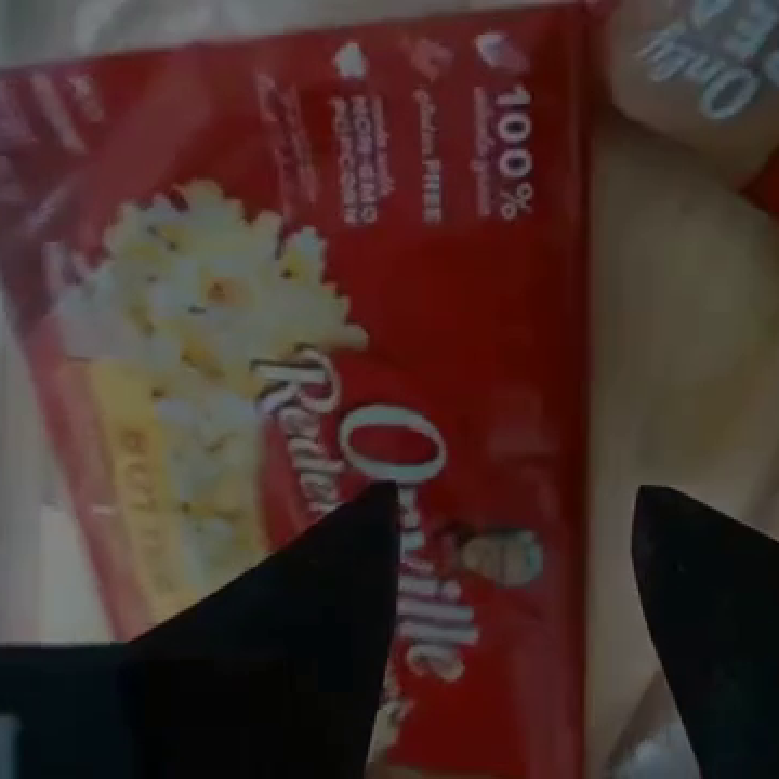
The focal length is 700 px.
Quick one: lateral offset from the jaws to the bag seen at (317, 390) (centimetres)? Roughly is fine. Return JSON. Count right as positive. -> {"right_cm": -3}
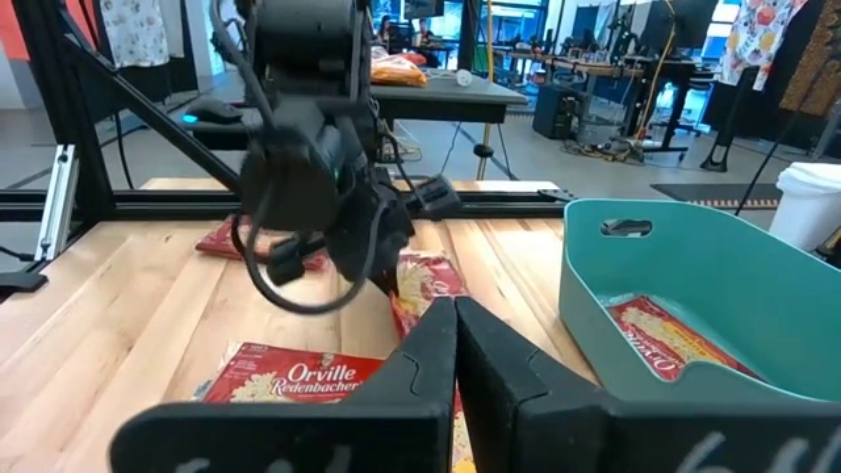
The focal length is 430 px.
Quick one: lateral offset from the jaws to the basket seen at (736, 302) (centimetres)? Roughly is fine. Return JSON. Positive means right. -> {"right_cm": 30}
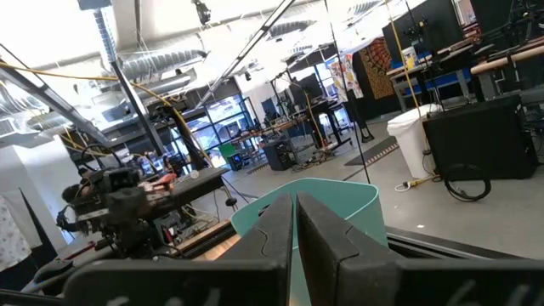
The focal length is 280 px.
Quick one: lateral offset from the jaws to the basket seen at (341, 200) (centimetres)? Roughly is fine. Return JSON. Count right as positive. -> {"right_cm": 11}
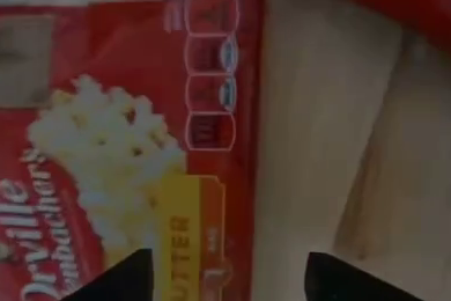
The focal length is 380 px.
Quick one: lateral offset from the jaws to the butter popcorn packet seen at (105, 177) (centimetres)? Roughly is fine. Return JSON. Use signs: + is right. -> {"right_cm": -4}
